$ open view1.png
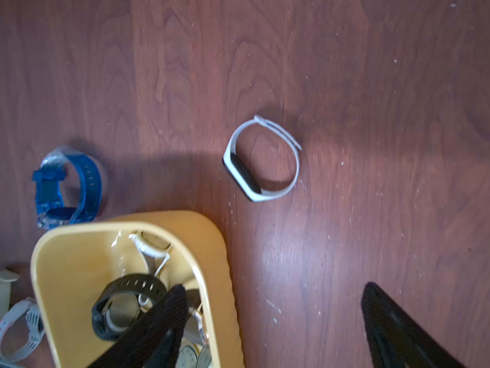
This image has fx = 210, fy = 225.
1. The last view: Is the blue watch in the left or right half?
Left
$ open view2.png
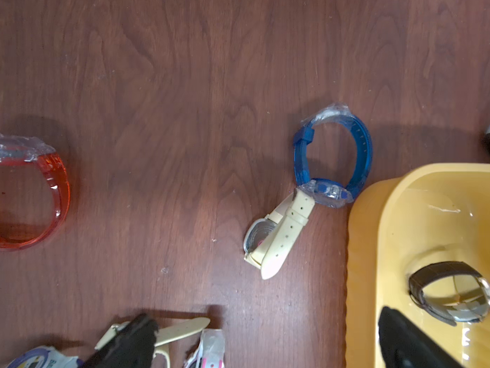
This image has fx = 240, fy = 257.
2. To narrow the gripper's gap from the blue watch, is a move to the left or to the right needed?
Right
